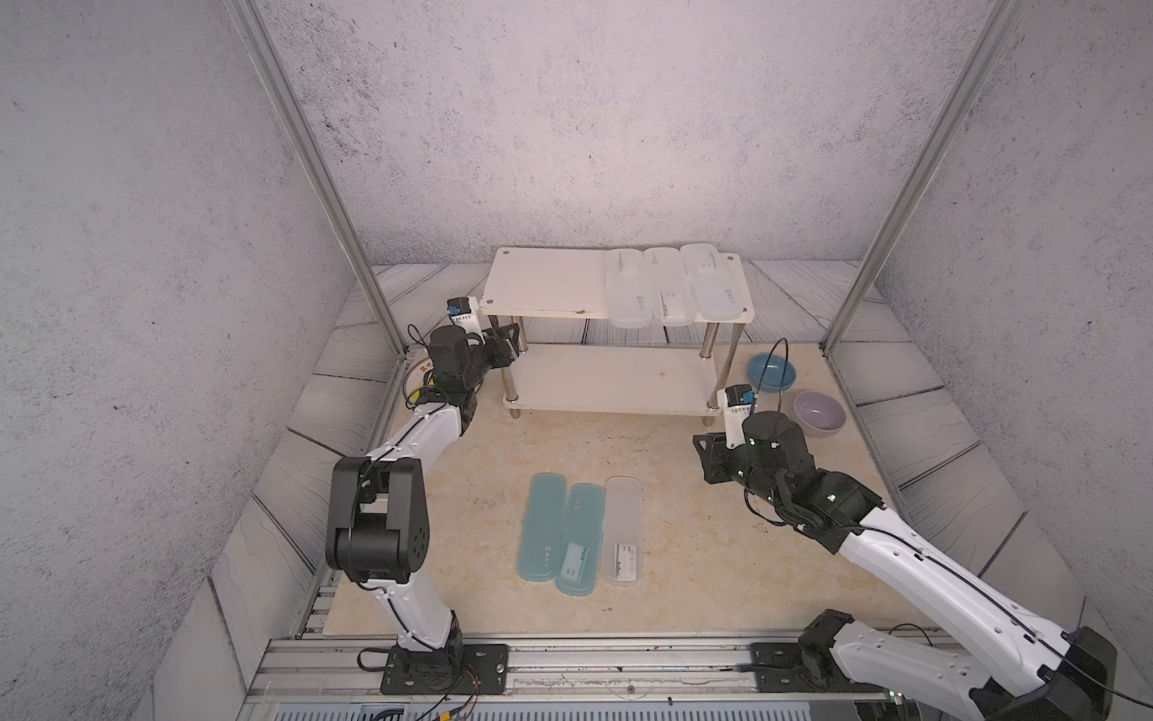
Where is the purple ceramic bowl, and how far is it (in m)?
(817, 414), 1.053 m
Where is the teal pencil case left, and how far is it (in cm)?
(541, 535), 89.0 cm
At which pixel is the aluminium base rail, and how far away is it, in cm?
(639, 673), 75.6 cm
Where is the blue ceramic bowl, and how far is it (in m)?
(768, 372), 1.132 m
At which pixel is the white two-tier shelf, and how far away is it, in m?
(559, 343), 1.276 m
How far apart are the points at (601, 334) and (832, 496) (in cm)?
81.4
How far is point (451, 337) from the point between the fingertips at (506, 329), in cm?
21.0
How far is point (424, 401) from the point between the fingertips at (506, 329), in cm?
27.4
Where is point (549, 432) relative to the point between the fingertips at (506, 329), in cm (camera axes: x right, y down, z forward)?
7.5, 22.5, 14.4
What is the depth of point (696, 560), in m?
0.87
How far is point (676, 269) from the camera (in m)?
0.87
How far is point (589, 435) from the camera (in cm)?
105.7
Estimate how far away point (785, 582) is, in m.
0.84
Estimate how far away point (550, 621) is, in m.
0.81
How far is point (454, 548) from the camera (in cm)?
88.5
